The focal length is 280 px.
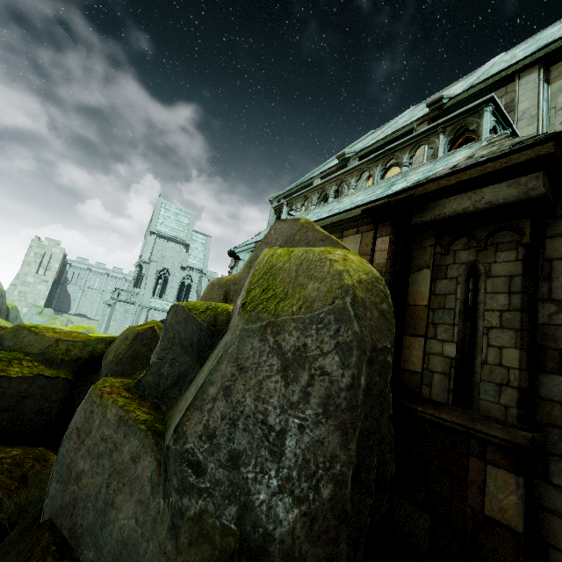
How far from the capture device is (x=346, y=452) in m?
2.30

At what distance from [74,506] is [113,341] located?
16.2ft

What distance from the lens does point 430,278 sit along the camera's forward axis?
213 inches

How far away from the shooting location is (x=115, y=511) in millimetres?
2742

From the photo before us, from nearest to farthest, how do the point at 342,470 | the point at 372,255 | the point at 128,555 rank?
the point at 342,470, the point at 128,555, the point at 372,255

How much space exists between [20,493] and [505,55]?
21.1 metres

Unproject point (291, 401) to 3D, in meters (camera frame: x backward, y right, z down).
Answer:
(-2.45, 0.09, 1.05)

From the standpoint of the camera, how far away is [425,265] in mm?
5566

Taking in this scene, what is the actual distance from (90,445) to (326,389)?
9.30ft

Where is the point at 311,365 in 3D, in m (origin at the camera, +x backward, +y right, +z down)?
(-2.49, 0.27, 0.75)

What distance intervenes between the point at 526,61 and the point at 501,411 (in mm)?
9834

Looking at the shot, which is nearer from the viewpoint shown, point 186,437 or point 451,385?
point 186,437

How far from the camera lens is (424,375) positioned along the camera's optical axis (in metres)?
5.07

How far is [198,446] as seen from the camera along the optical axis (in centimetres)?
262

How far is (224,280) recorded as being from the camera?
18.7 feet

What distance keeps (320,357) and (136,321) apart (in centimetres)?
3487

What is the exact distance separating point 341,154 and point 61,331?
12780 mm

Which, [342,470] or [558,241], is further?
[558,241]

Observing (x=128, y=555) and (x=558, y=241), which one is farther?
(x=558, y=241)

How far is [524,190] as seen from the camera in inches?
173

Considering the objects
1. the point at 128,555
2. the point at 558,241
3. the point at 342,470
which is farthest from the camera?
the point at 558,241

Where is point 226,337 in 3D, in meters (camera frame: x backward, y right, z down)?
(-3.12, -0.60, 0.63)

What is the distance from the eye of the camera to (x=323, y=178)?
1530 cm
